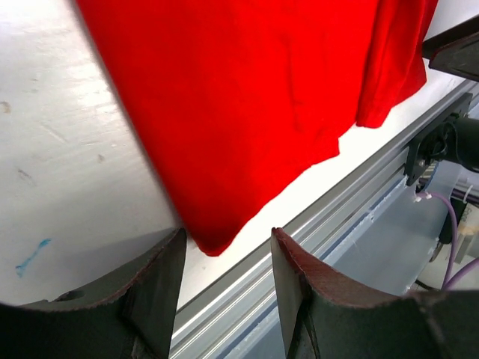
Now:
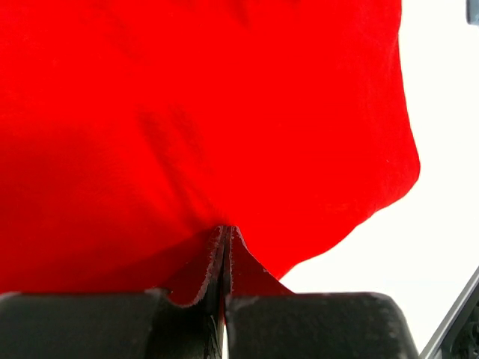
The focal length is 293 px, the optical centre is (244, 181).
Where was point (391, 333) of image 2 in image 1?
on the gripper
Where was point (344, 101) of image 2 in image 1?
out of view
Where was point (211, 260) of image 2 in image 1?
on the gripper
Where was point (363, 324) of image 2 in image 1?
on the gripper
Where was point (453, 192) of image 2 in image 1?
out of view
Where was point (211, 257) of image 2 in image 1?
on the gripper
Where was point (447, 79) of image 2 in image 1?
out of view
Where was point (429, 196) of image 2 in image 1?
out of view
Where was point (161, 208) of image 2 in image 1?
out of view
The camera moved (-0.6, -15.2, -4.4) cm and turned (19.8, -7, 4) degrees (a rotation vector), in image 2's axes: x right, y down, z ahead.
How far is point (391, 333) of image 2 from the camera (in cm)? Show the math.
Same point in image 1: it moves with the camera, so can't triangulate
Depth by eye ≈ 3.1 cm
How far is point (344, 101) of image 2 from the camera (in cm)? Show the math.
Same point in image 1: out of view, so can't triangulate
Depth by eye ≈ 19.6 cm
